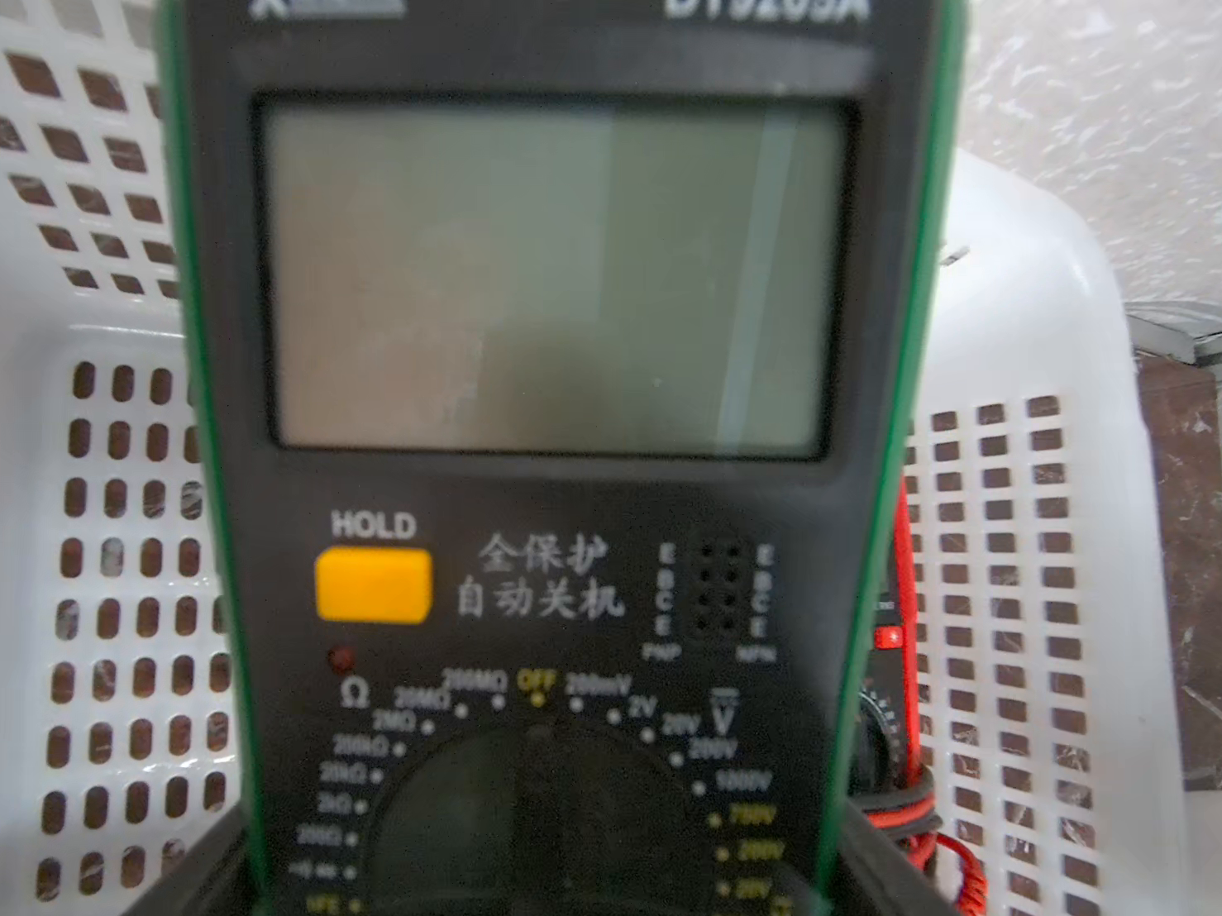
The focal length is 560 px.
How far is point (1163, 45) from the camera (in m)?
0.211
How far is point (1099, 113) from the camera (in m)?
0.242
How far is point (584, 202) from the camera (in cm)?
6.4
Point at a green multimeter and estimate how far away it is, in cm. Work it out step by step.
Position in the image: (562, 236)
Edges: (214, 496), (895, 496)
Span in pixels = 895 - 214 = 681 px
Real span ≈ 8.4 cm
Distance = focal length × real span / span in pixels = 560 × 8.4 / 681 = 6.9 cm
